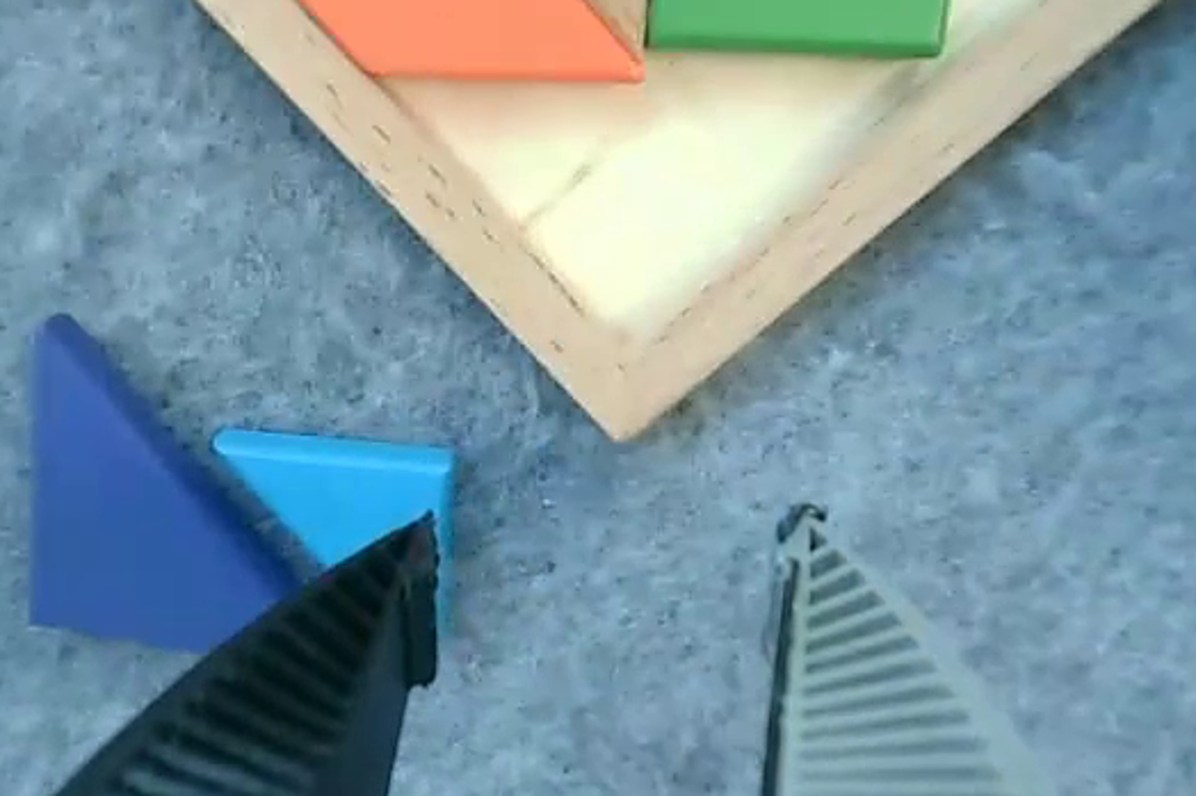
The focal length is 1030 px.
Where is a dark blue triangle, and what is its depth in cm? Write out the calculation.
Position in the image: (115, 521)
Endpoints: (30, 576), (181, 447)
Apparent size = sqrt((181 - 30)^2 + (576 - 447)^2) = 199 px
Actual size ≈ 3.1 cm
Depth = focal length * actual size / apparent size = 1030 * 3.1 / 199 = 16.0 cm
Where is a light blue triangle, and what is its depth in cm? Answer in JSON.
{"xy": [343, 484], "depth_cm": 14.5}
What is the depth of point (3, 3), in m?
0.14
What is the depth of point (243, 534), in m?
0.15
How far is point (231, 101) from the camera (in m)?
0.14
